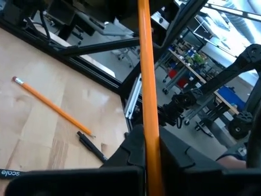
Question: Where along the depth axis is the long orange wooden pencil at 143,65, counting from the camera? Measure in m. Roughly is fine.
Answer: 0.10 m

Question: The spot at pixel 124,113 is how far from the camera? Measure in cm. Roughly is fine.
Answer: 52 cm

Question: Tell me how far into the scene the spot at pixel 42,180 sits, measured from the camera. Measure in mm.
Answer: 35 mm

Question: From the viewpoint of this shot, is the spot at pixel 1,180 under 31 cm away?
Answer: yes

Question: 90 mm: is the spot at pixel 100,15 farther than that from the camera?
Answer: yes

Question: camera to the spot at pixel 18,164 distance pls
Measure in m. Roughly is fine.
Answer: 0.22 m

